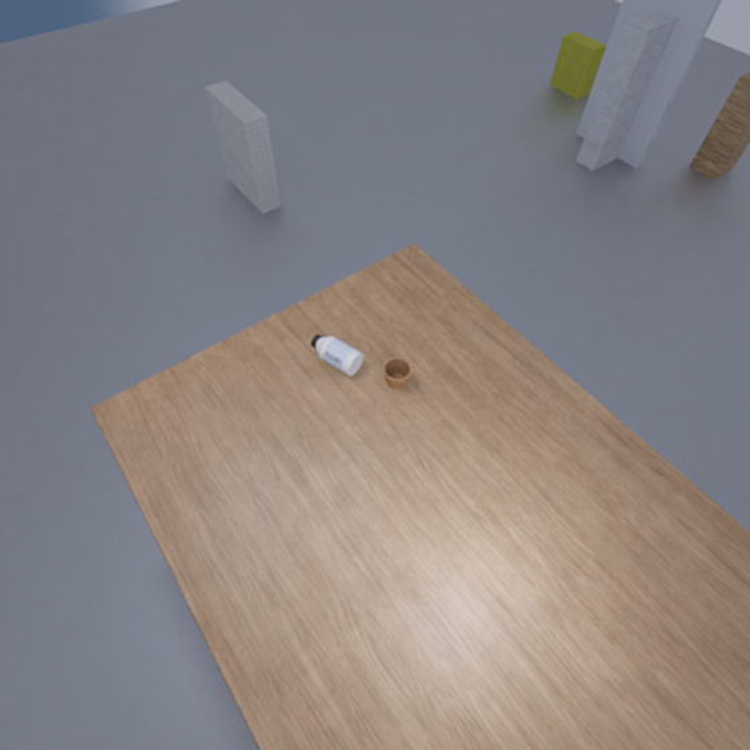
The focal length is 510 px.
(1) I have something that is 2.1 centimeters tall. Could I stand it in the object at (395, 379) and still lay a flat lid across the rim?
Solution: Yes.
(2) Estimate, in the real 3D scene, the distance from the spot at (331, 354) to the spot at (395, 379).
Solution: 15.0 centimeters.
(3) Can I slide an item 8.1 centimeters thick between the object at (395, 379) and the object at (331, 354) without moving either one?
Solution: No.
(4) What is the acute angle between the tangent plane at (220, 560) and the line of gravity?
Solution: 90 deg.
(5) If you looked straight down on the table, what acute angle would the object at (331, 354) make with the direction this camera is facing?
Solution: 55 deg.
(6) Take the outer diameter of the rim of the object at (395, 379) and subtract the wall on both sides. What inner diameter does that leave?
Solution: 5.3 centimeters.
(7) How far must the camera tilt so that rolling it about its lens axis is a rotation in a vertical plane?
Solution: 55 deg.
